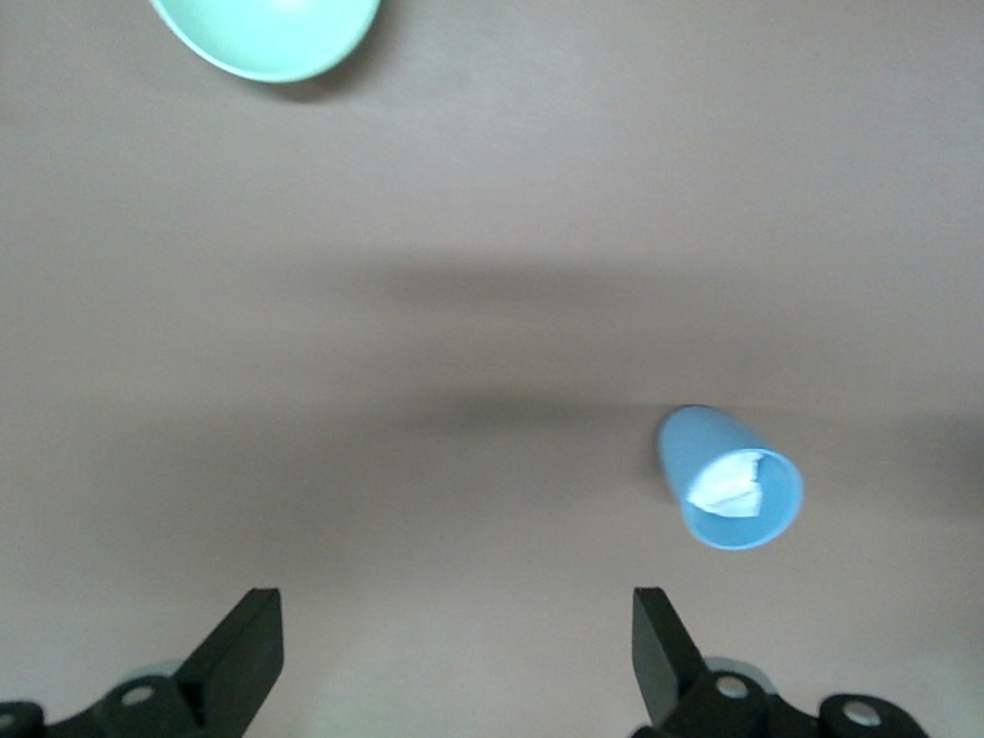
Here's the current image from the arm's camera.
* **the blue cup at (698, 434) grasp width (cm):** 8
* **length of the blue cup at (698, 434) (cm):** 11
